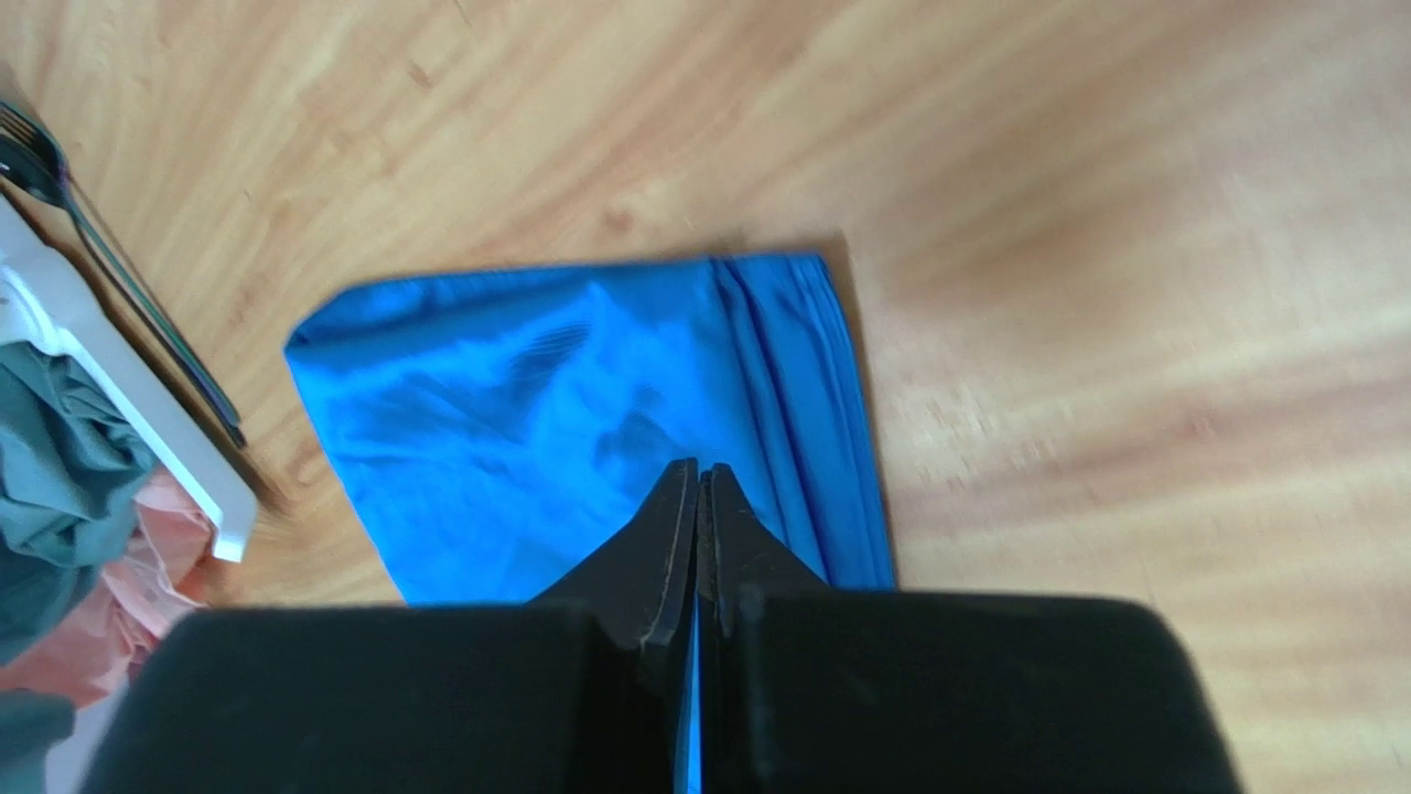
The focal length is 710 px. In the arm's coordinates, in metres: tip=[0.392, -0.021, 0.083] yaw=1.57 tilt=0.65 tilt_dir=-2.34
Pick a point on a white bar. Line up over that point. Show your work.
White bar: pixel (116, 397)
Spot straight below the gripper: (803, 371)
Error right in the picture ≈ -0.414 m
Error up in the picture ≈ -0.093 m
Picture right, in the arm's axes = (cos(yaw), sin(yaw)) = (cos(1.57), sin(1.57)) = (0.001, 1.000)
Picture up, in the arm's axes = (-sin(yaw), cos(yaw)) = (-1.000, 0.001)
Move = error right · picture right + error up · picture up = -0.414 · (0.001, 1.000) + (-0.093) · (-1.000, 0.001) = (0.093, -0.414) m
Target = tip + move = (0.392, -0.021) + (0.093, -0.414) = (0.485, -0.435) m
Distance to move = √(0.093² + (-0.414)²) = 0.424 m
Lined up before the move (within 0.02 m)? 0.424 ≥ 0.02, so no
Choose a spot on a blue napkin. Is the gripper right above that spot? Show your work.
Blue napkin: pixel (530, 414)
Spot straight below the gripper: (803, 371)
Error right in the picture ≈ -0.103 m
Error up in the picture ≈ -0.037 m
Picture right, in the arm's axes = (cos(yaw), sin(yaw)) = (cos(1.57), sin(1.57)) = (0.001, 1.000)
Picture up, in the arm's axes = (-sin(yaw), cos(yaw)) = (-1.000, 0.001)
Move = error right · picture right + error up · picture up = -0.103 · (0.001, 1.000) + (-0.037) · (-1.000, 0.001) = (0.037, -0.103) m
Target = tip + move = (0.392, -0.021) + (0.037, -0.103) = (0.429, -0.124) m
Distance to move = √(0.037² + (-0.103)²) = 0.109 m
Lined up (within 0.02 m)? 0.109 ≥ 0.02, so no
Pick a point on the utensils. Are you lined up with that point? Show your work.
Utensils: pixel (132, 298)
Spot straight below the gripper: (803, 371)
Error right in the picture ≈ -0.397 m
Error up in the picture ≈ -0.036 m, ignoring height (the point only appears above the landing spot because of the viewpoint)
Picture right, in the arm's axes = (cos(yaw), sin(yaw)) = (cos(1.57), sin(1.57)) = (0.001, 1.000)
Picture up, in the arm's axes = (-sin(yaw), cos(yaw)) = (-1.000, 0.001)
Move = error right · picture right + error up · picture up = -0.397 · (0.001, 1.000) + (-0.036) · (-1.000, 0.001) = (0.036, -0.397) m
Target = tip + move = (0.392, -0.021) + (0.036, -0.397) = (0.428, -0.418) m
Distance to move = √(0.036² + (-0.397)²) = 0.399 m
Lined up (within 0.02 m)? 0.399 ≥ 0.02, so no
